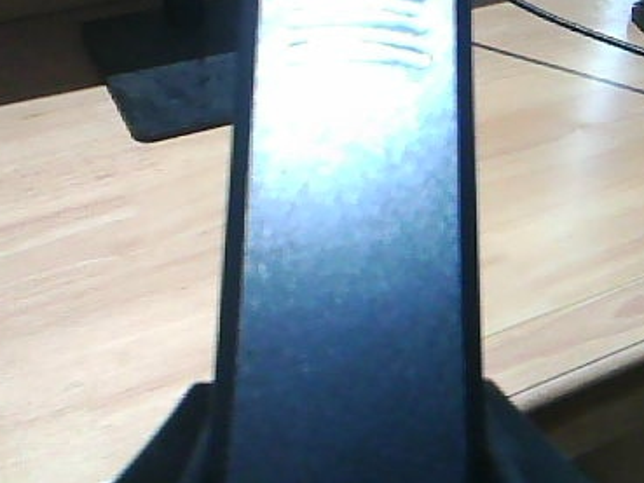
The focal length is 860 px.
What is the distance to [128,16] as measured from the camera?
749 mm

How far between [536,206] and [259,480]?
50.6 centimetres

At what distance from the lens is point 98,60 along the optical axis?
27.39 inches

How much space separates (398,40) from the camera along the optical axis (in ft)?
0.37

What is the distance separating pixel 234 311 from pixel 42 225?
0.48 meters

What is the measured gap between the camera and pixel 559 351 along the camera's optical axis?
48.1cm

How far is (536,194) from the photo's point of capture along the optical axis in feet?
1.92

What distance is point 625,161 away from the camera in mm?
617

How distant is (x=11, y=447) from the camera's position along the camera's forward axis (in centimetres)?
42.7

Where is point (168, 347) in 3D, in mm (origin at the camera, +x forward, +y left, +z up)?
(476, 85, -59)

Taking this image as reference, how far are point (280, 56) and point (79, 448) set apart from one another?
358 millimetres

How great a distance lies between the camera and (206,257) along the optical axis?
0.53m

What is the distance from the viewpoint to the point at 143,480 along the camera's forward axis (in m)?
0.09

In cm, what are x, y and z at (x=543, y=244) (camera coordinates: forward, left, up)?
(54.8, -14.2, -0.2)

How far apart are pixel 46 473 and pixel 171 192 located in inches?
8.63

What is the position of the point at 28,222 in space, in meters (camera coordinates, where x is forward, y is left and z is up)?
(0.554, 0.188, 0.013)

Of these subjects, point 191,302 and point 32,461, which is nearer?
point 32,461

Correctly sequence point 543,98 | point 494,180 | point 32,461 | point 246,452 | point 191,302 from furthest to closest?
point 543,98 → point 494,180 → point 191,302 → point 32,461 → point 246,452

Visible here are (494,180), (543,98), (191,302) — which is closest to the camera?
(191,302)

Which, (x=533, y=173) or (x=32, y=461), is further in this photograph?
(x=533, y=173)

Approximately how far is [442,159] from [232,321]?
3.3 cm

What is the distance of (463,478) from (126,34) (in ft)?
2.25

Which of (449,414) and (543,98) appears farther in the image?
(543,98)
